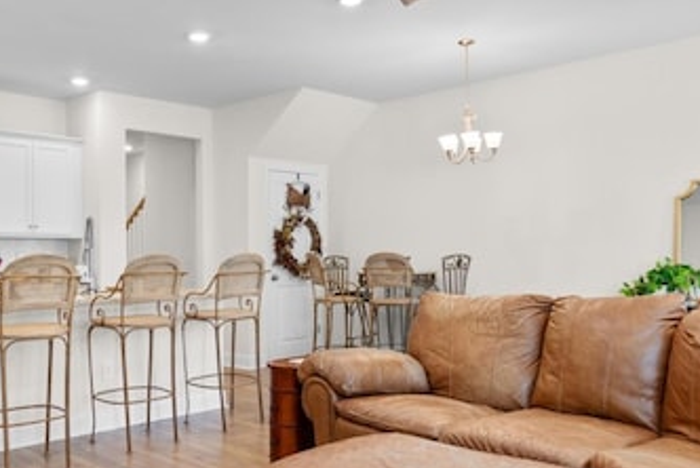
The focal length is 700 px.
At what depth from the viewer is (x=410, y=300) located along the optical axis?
634cm

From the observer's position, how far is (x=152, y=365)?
15.4 ft

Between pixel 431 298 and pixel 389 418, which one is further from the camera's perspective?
pixel 431 298

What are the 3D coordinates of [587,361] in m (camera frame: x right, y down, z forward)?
(0.95, 0.51, 2.85)

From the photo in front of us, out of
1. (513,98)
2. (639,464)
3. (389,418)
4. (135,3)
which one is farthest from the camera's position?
(513,98)

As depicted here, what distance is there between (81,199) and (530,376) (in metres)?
5.12

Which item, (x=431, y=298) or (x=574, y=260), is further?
(x=574, y=260)

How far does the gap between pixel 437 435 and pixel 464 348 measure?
2.13 feet

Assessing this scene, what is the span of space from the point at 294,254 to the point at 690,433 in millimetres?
5348

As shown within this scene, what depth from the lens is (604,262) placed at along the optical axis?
5.73 meters

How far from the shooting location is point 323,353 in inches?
128

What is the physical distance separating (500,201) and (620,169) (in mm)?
1104

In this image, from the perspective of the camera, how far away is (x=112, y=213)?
6623 millimetres

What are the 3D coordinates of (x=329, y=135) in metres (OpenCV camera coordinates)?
(-0.22, -1.05, 7.51)

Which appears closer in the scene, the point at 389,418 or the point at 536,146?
the point at 389,418

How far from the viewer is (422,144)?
7.09 meters

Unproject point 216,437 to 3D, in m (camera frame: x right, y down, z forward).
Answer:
(-0.85, 1.29, 4.35)

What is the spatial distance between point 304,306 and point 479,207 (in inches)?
91.2

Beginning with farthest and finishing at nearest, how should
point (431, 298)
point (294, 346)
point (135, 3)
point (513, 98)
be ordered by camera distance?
point (294, 346)
point (513, 98)
point (135, 3)
point (431, 298)

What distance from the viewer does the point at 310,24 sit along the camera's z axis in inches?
190

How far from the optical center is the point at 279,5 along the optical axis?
4.42 m

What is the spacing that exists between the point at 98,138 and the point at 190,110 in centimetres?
110

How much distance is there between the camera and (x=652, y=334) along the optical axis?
2.77 m
